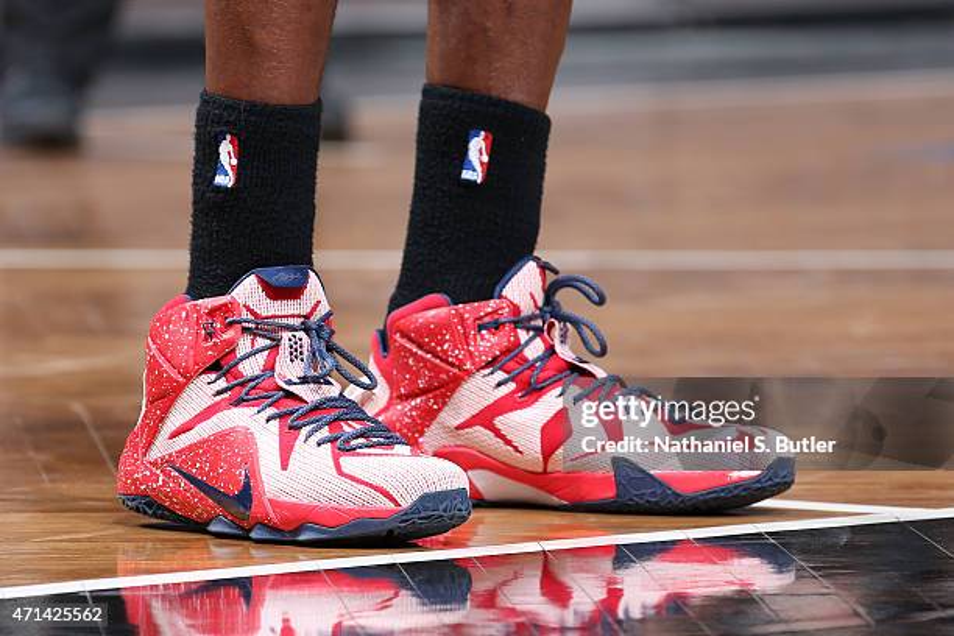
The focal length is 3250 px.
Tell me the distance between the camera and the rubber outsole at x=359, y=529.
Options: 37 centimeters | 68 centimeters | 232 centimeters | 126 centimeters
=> 232 centimeters
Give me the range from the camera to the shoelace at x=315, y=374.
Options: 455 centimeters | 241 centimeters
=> 241 centimeters
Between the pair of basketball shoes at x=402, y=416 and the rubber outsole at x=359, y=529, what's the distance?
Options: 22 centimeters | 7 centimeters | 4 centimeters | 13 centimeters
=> 22 centimeters
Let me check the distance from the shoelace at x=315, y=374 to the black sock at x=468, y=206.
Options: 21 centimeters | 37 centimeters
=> 21 centimeters
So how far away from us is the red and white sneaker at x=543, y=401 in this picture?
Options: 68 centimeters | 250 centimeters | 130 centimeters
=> 250 centimeters
